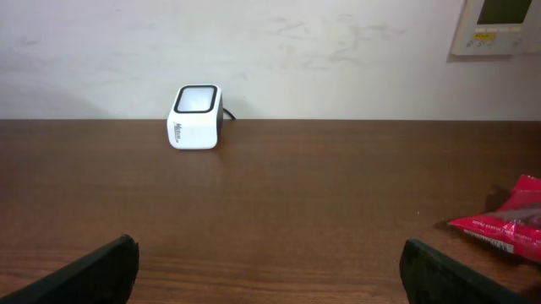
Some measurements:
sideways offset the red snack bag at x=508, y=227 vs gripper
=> 240 mm right.
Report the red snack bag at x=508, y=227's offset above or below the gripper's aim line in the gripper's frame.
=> 111 mm down.
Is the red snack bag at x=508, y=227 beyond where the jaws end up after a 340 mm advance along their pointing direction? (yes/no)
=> No.
